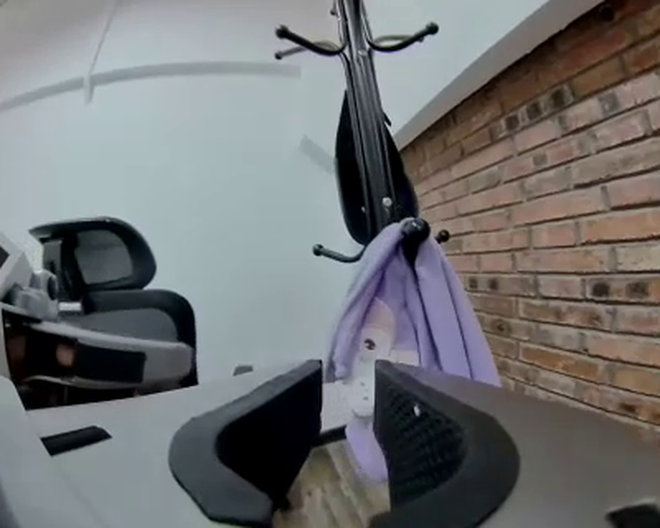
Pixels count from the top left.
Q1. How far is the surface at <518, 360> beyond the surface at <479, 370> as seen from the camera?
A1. 13.2 in

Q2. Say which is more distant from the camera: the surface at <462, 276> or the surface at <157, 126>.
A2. the surface at <157, 126>

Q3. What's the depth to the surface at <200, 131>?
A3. 42.0 in

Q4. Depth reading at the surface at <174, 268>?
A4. 41.3 in

